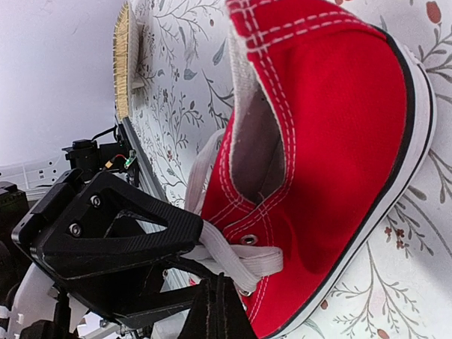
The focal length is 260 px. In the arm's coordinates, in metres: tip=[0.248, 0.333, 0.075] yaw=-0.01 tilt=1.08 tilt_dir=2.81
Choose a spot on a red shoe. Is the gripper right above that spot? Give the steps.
Red shoe: pixel (328, 136)
Going straight down, the gripper lands at: (273, 265)
Error right in the picture ~ 0.027 m
Error up in the picture ~ 0.060 m
Picture right, in the arm's axes = (cos(yaw), sin(yaw)) = (cos(-0.01), sin(-0.01)) = (1.000, -0.010)
Picture up, in the arm's axes = (-sin(yaw), cos(yaw)) = (0.010, 1.000)
Move = error right * picture right + error up * picture up = 0.027 * (1.000, -0.010) + 0.060 * (0.010, 1.000) = (0.028, 0.060) m
Goal = tip + move = (0.248, 0.333) + (0.028, 0.060) = (0.276, 0.393) m
Length of the move = sqrt(0.028**2 + 0.060**2) = 0.066 m
Lined up (within 0.02 m)? 0.066 >= 0.02, so no
